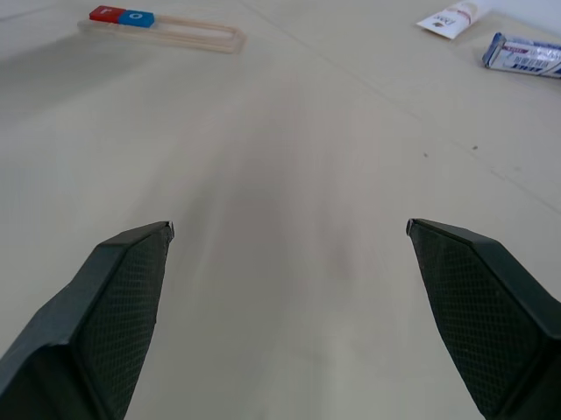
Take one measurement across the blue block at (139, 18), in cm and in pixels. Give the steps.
Physical size: about 3.4 cm
Opposite edges: (119, 16), (153, 20)
Size in pixels = sqrt((153 - 119)^2 + (20 - 16)^2) = 34 px
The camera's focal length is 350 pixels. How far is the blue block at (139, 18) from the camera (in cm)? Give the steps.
Depth = focal length * physical size / size in pixels = 350 * 3.4 / 34 = 35.0 cm
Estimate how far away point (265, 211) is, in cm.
21.9
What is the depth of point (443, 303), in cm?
8.3
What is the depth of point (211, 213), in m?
0.21
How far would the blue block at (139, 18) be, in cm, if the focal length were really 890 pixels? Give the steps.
Depth = focal length * physical size / size in pixels = 890 * 3.4 / 34 = 89.0 cm
